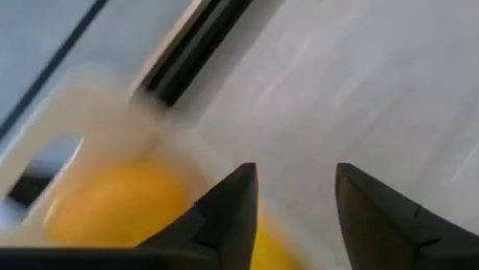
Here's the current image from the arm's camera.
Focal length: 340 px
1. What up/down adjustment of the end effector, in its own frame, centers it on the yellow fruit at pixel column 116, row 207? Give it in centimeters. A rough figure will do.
Shift 4 cm down.
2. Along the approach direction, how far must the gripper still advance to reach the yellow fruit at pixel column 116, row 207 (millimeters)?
38 mm forward.
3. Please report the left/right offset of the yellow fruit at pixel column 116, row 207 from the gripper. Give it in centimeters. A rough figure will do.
That's 8 cm left.
